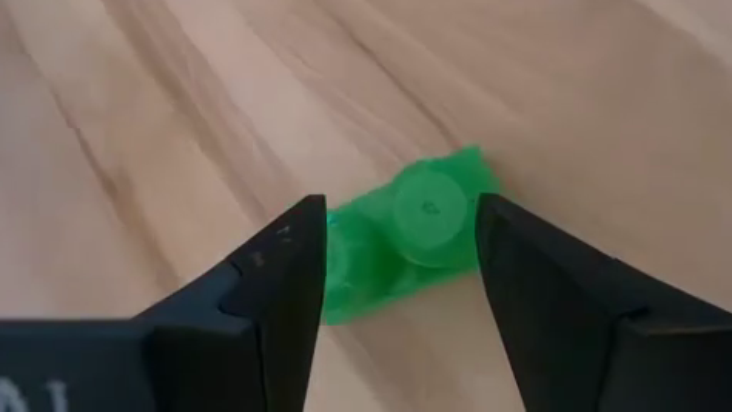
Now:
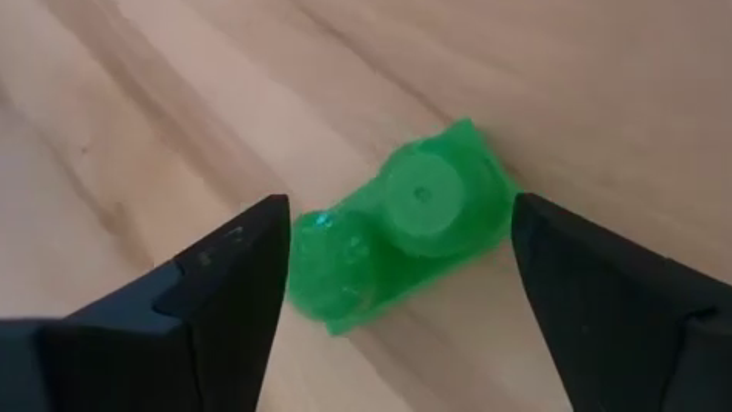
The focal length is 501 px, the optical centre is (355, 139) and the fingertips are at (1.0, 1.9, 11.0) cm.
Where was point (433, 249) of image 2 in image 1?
[431, 259]
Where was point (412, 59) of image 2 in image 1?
[431, 81]
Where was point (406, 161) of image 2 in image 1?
[417, 176]
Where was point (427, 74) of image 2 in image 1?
[442, 97]
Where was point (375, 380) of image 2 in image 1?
[351, 372]
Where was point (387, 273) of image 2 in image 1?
[383, 275]
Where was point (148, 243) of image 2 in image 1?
[151, 219]
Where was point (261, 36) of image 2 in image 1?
[290, 36]
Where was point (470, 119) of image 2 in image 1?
[479, 146]
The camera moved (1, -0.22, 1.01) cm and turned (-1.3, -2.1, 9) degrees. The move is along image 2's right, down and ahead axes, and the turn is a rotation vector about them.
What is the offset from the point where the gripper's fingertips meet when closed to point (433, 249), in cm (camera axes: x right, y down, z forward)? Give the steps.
Same point in image 1: (431, 259)
Lens distortion: small
Without the rotation = (431, 259) rotated by (1.3, 2.1, -9) degrees = (466, 233)
Disparity in x = 466 - 433 = 33 px
Pixels from centre = 466 - 355 = 111 px
Depth = (focal length × move right - pixels from centre × move ahead) / disparity = (501 × 1 - 111 × 1.01) / 33 = (501 - 112.11) / 33 = 388.89 / 33 = 11.8 cm
Right of the camera = (x - centre x) × depth / focal length = (433 - 355) × 11.8 / 501 = 1.8 cm
Down from the camera = (y - centre y) × depth / focal length = (249 - 139) × 11.8 / 501 = 2.6 cm
From the fingertips = (right, down, depth) - fingertips = (1.8, 2.6, 11.8) - (1.0, 1.9, 11.0) = (0.8, 0.7, 0.8) cm
Would closing now pinch that exact spot? maybe
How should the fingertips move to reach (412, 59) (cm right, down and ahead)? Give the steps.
Same point in image 1: (431, 81)
Lens distortion: small
Without the rotation = (431, 81) rotated by (1.3, 2.1, -9) degrees = (439, 56)
Disparity in x = 439 - 412 = 27 px
Pixels from centre = 439 - 355 = 84 px
Depth = (focal length × move right - pixels from centre × move ahead) / disparity = (501 × 1 - 84 × 1.01) / 27 = (501 - 84.84) / 27 = 416.16 / 27 = 15.4 cm
Right of the camera = (x - centre x) × depth / focal length = (412 - 355) × 15.4 / 501 = 1.8 cm
Down from the camera = (y - centre y) × depth / focal length = (59 - 139) × 15.4 / 501 = -2.5 cm
From the fingertips = (right, down, depth) - fingertips = (1.8, -2.5, 15.4) - (1.0, 1.9, 11.0) = (0.8, -4.4, 4.4) cm
Would closing now pinch that exact spot? no
